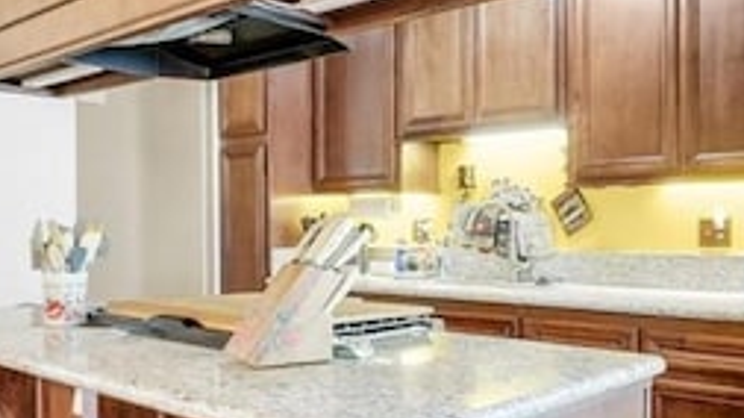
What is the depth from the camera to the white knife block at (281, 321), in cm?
149.2
